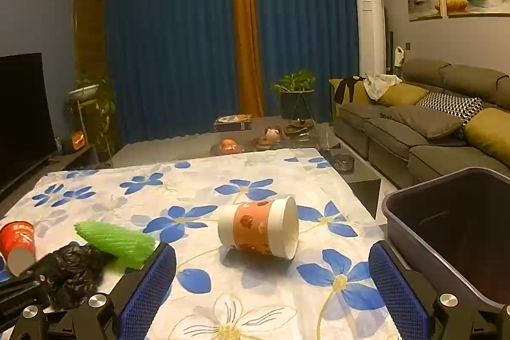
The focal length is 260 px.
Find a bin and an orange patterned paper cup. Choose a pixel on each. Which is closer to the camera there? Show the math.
Bin: pixel (489, 241), depth: about 31.9 cm
Orange patterned paper cup: pixel (262, 226), depth: about 27.4 cm
Depths: 27.4 < 31.9
Closer: orange patterned paper cup
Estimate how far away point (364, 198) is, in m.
1.030
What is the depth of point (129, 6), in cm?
250.3
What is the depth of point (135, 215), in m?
0.402
